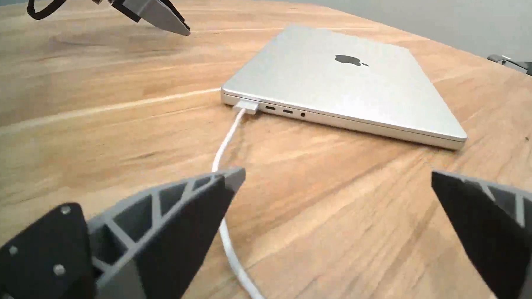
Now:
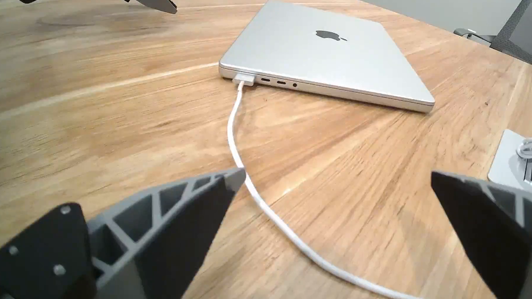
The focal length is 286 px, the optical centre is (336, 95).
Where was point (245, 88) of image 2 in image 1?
[247, 116]
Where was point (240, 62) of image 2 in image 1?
[245, 87]
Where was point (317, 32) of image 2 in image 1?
[337, 57]
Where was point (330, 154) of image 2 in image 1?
[334, 201]
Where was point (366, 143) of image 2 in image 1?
[382, 188]
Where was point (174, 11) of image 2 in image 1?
[187, 33]
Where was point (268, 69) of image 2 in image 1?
[275, 96]
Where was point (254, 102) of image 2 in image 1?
[254, 134]
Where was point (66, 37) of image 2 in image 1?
[73, 56]
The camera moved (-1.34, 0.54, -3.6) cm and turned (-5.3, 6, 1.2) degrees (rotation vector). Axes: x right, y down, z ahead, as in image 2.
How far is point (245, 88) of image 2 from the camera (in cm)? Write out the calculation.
Same point in image 1: (247, 116)
Lens distortion: small
Corrected for the turn = (247, 116) rotated by (5.3, -6, -1.2) degrees = (213, 92)
Shift in x = 213 - 245 = -32 px
Pixels from centre = 213 - 336 = -123 px
Depth = (focal length · move right - pixels from centre · move ahead) / shift = (286 · (-1.34) - (-123) · (-3.6)) / (-32) = (-383.24 - 442.8) / (-32) = -826.04 / (-32) = 25.8 cm
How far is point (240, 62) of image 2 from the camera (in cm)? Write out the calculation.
Same point in image 1: (245, 87)
Lens distortion: small
Corrected for the turn = (245, 87) rotated by (5.3, -6, -1.2) degrees = (210, 62)
Shift in x = 210 - 240 = -30 px
Pixels from centre = 210 - 336 = -126 px
Depth = (focal length · move right - pixels from centre · move ahead) / shift = (286 · (-1.34) - (-126) · (-3.6)) / (-30) = (-383.24 - 453.6) / (-30) = -836.84 / (-30) = 27.9 cm
